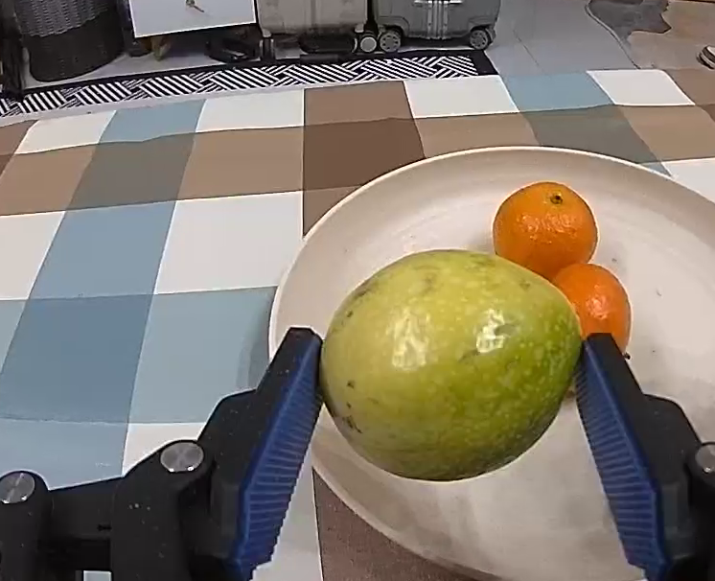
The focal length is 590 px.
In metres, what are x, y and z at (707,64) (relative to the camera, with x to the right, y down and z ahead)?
(0.975, -0.611, 1.350)

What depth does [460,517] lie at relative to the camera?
16.3cm

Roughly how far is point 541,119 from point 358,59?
1.219m

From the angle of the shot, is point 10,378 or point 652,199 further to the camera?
point 652,199

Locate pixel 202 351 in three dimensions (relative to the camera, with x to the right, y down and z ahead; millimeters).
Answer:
(-59, 24, 220)

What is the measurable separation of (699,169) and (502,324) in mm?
254

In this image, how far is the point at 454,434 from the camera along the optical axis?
0.101 m

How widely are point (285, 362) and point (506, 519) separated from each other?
0.306ft

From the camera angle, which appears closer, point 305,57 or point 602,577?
point 602,577

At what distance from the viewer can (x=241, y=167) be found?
11.93 inches

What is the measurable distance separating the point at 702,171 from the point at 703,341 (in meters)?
0.133

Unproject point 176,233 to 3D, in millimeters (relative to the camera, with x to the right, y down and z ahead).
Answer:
(-85, -24, 268)

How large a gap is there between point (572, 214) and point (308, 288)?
10.1 centimetres

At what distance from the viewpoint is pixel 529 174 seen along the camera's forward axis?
0.255 m

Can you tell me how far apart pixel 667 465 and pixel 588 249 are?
145mm

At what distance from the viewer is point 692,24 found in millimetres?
1628

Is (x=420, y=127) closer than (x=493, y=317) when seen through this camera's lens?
No

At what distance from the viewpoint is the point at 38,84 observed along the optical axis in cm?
145.6

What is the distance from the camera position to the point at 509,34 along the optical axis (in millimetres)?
1536

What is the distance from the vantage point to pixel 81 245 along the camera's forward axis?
0.869 feet

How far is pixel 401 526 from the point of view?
14.6 cm

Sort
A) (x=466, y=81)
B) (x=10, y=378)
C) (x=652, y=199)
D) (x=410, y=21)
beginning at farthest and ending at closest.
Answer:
(x=410, y=21)
(x=466, y=81)
(x=652, y=199)
(x=10, y=378)

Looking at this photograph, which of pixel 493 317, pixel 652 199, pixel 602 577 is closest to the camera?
pixel 493 317
